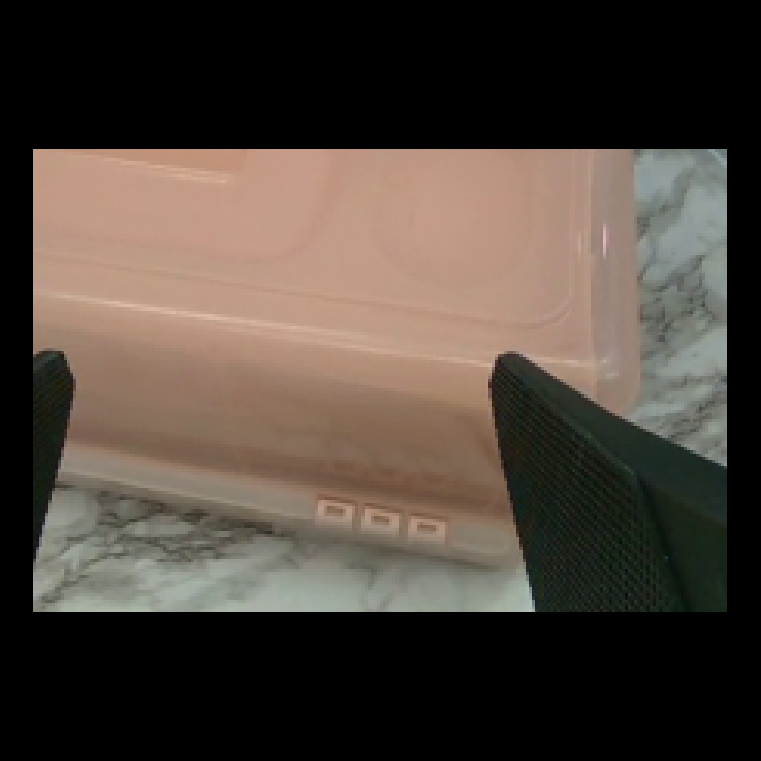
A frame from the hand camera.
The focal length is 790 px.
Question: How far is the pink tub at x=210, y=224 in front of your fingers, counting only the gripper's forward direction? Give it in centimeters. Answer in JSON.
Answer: {"estimate_cm": 13.1}

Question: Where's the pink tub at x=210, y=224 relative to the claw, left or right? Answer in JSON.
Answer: {"estimate": "left"}

